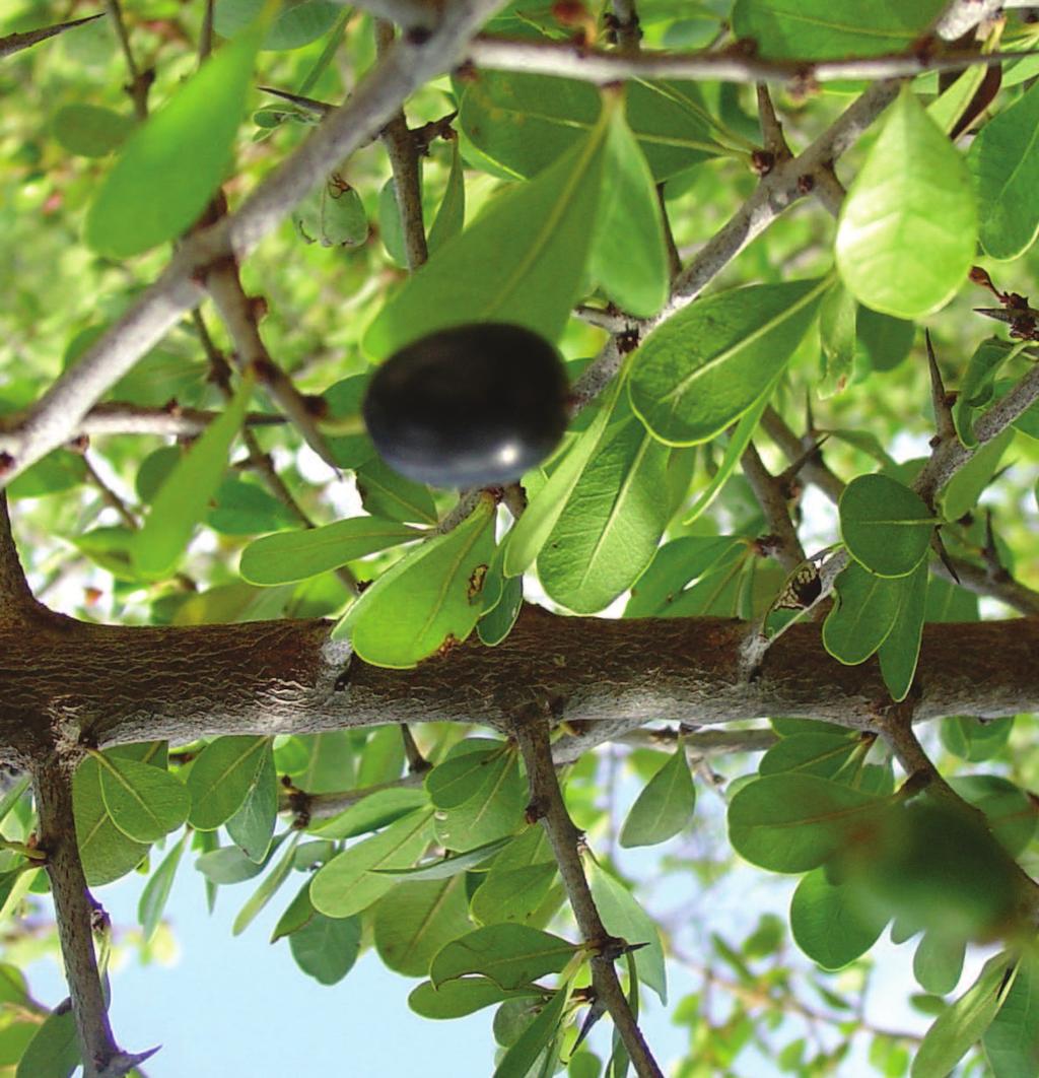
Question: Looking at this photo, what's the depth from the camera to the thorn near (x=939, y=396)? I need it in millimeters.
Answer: Depth: 260 millimeters.

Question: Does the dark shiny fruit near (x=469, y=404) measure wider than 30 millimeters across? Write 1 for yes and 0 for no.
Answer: 0

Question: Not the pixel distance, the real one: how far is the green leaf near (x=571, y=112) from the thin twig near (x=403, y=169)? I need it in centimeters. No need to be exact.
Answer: Roughly 5 centimeters.

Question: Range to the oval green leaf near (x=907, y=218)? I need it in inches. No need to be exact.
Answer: The oval green leaf near (x=907, y=218) sits about 7 inches away.

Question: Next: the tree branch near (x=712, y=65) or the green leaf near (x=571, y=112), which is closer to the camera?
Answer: The tree branch is closer to the camera.

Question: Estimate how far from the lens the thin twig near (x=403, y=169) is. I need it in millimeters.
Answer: It's about 275 millimeters away.

